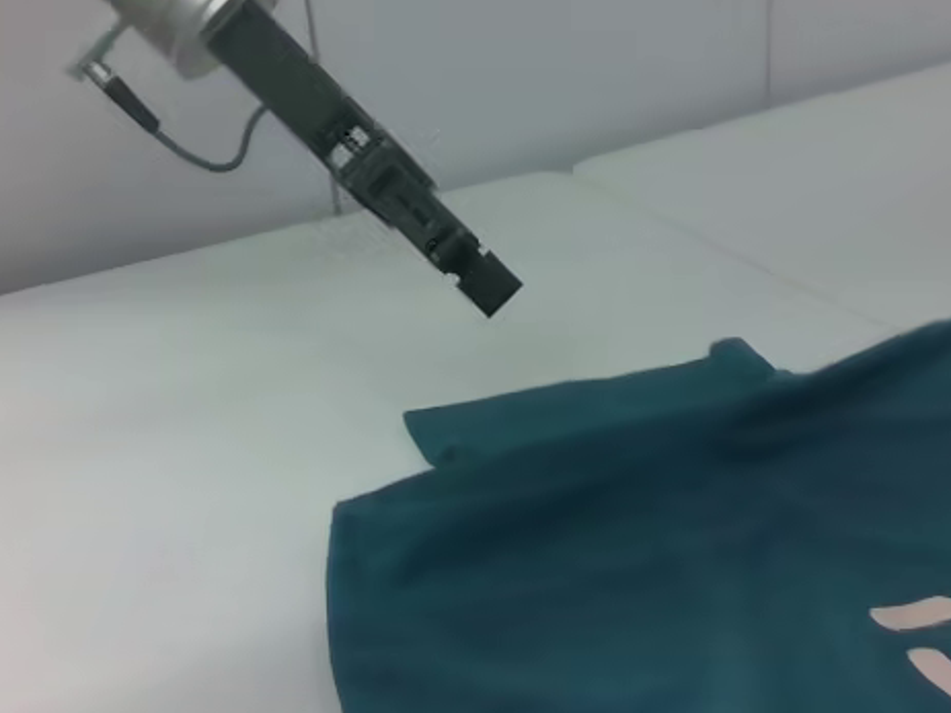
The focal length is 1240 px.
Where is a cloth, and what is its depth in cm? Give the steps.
Location: (477, 430)
Endpoints: (416, 442), (769, 362)
Apparent size = sqrt((769 - 416)^2 + (442 - 362)^2) = 362 px
Physical size: about 18.8 cm
Distance from the camera = focal length * physical size / apparent size = 1240 * 18.8 / 362 = 64.4 cm
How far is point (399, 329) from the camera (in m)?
0.746
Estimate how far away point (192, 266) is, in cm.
87.1
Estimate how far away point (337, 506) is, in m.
0.570
